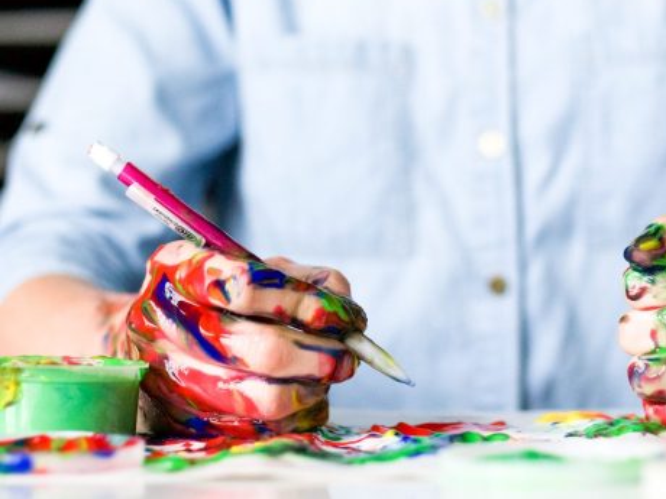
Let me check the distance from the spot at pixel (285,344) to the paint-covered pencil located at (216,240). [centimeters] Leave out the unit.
6.2
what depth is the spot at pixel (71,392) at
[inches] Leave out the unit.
31.8
